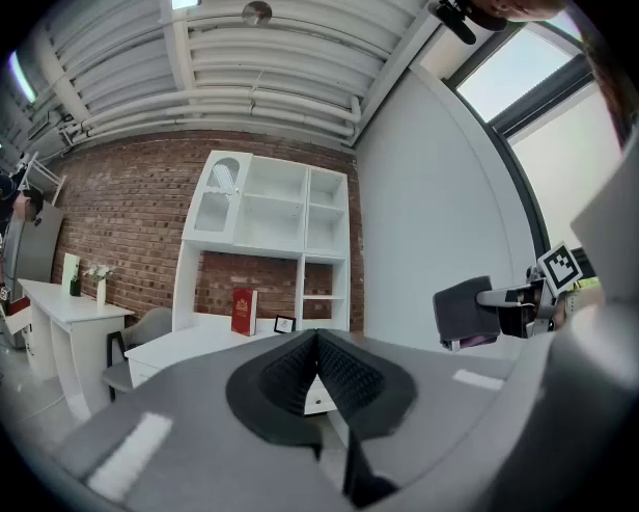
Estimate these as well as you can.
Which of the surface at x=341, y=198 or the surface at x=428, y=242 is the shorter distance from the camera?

the surface at x=428, y=242

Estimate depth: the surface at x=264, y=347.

8.0 centimeters

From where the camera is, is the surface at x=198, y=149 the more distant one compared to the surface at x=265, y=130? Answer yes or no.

no

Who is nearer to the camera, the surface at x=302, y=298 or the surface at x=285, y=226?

the surface at x=302, y=298

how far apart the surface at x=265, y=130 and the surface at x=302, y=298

172.7 centimeters

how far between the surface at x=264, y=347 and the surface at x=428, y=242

103.9 centimeters

